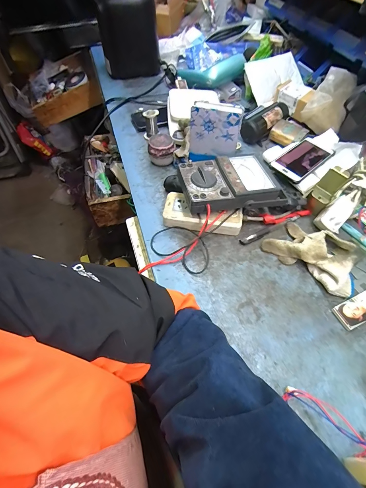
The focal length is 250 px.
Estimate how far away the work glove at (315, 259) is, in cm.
43.2
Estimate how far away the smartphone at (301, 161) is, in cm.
55.5
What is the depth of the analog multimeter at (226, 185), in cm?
46.7
